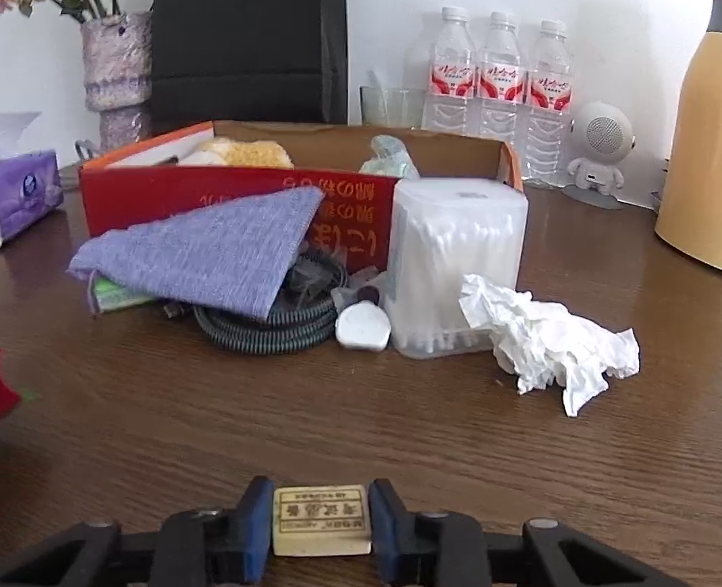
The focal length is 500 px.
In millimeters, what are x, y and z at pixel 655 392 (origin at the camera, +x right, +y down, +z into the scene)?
(163, 48, 238)

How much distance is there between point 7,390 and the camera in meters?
0.167

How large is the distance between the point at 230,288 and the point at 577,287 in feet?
0.811

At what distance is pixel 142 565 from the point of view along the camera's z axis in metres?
0.076

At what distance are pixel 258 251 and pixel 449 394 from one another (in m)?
0.126

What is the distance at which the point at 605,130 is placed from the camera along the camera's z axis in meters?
0.549

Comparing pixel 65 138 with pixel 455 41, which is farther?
pixel 65 138

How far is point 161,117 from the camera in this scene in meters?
0.641

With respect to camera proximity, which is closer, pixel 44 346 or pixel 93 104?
pixel 44 346

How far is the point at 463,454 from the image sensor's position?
0.194 m

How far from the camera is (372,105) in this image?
64.3 centimetres

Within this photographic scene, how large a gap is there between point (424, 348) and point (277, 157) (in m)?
0.307

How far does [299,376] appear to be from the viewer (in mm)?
236

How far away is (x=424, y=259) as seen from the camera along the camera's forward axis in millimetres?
233

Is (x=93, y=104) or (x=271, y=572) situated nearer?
(x=271, y=572)

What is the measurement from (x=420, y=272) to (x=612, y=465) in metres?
0.125

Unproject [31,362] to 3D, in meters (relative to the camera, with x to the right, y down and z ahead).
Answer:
(-0.183, 0.033, 0.235)

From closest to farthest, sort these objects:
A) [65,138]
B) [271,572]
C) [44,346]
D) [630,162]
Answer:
[271,572] → [44,346] → [630,162] → [65,138]

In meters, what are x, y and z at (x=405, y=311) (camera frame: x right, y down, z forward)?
(0.022, 0.009, 0.249)

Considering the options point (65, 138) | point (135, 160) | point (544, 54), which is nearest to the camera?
point (135, 160)

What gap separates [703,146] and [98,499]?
22.40 inches

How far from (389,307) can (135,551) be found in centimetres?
19.7

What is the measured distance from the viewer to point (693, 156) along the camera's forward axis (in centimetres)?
42.9
